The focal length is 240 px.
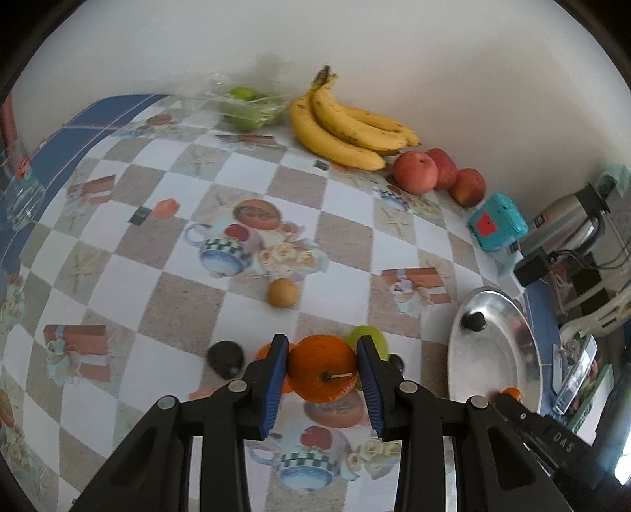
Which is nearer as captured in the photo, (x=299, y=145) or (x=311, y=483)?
(x=311, y=483)

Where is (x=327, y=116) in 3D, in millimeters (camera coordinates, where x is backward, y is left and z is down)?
(-294, -11, -231)

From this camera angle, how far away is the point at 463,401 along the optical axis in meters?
0.216

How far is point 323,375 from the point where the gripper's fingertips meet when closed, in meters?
0.025

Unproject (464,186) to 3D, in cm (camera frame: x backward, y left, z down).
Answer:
(-37.7, -27.5, -17.2)

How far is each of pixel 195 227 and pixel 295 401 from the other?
0.190 meters

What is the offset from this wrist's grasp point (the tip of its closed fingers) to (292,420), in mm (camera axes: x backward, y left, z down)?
(-37, 21, 79)

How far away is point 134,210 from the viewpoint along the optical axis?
0.673 ft

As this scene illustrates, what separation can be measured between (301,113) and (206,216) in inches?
8.41

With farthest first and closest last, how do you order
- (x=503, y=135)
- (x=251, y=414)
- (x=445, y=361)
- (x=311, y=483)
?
(x=503, y=135) > (x=445, y=361) > (x=311, y=483) > (x=251, y=414)

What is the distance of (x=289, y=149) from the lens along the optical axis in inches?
12.63

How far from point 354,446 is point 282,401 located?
0.075m

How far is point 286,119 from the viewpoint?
368 millimetres

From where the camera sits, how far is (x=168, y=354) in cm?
16.1

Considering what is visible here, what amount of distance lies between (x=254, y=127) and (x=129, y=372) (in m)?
0.354

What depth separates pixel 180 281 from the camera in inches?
7.57

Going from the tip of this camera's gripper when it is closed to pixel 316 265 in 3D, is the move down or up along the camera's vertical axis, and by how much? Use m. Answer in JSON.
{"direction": "up", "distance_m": 0.046}

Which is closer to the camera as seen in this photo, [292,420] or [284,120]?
[292,420]

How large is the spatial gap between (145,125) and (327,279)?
40.3 cm

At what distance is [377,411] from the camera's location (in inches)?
2.99

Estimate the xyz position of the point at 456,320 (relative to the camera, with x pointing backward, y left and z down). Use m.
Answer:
(-0.224, -0.144, 0.045)

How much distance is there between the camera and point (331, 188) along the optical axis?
297 millimetres

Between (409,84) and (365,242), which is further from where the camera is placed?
(409,84)

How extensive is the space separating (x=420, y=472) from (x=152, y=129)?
0.472 metres

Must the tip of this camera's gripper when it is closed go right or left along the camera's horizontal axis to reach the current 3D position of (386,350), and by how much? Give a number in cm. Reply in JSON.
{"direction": "right", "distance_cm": 5.4}

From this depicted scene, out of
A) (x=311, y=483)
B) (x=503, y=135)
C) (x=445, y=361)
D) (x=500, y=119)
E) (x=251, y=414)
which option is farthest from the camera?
(x=503, y=135)

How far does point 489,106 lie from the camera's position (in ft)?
0.978
